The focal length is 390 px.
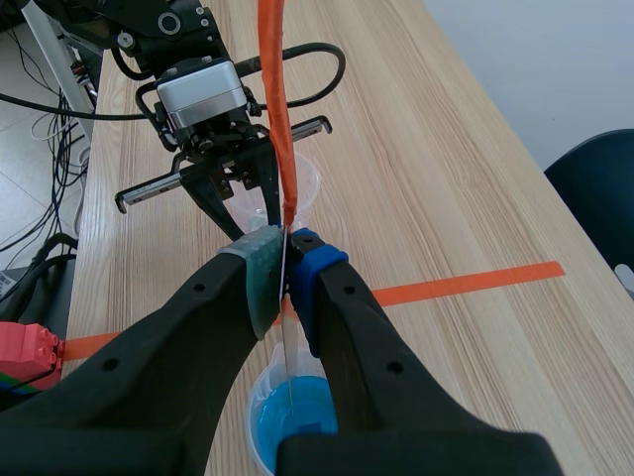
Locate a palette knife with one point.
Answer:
[288, 347]

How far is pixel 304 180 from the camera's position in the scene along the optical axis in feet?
1.617

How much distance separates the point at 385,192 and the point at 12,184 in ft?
4.727

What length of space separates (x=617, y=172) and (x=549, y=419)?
35.5 centimetres

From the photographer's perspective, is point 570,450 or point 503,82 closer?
point 570,450

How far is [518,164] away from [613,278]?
0.194 meters

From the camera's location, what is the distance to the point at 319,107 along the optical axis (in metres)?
0.585

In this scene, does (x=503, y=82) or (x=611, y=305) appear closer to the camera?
(x=611, y=305)

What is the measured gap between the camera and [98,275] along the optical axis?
401 millimetres

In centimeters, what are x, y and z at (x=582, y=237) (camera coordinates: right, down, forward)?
(33.1, 0.2, 48.9)

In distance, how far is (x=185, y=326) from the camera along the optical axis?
0.077m

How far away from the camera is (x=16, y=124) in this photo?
1.487 metres

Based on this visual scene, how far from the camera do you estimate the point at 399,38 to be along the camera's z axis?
0.721 metres

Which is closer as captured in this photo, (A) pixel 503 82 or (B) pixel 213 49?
(B) pixel 213 49

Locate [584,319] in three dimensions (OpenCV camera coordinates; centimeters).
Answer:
(28.9, 9.3, 42.3)

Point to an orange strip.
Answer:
(275, 110)

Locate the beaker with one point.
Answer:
[288,421]

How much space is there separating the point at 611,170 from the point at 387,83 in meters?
0.349

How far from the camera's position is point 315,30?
0.709 m

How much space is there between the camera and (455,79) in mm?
662
